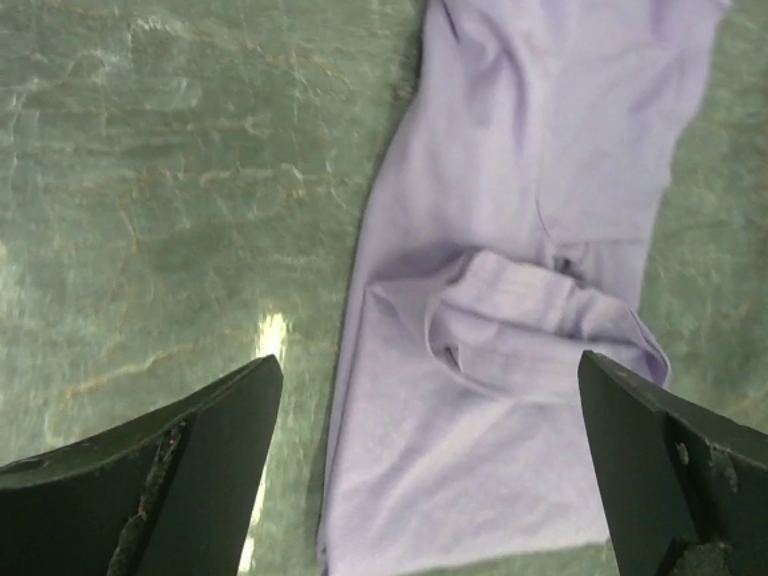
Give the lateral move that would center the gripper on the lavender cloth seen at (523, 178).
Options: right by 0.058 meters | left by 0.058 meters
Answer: right by 0.058 meters
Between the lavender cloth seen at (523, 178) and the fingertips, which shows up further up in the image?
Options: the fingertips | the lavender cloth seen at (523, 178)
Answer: the lavender cloth seen at (523, 178)
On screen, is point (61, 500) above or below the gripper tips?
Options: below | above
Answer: below
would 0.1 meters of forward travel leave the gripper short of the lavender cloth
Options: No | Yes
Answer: Yes
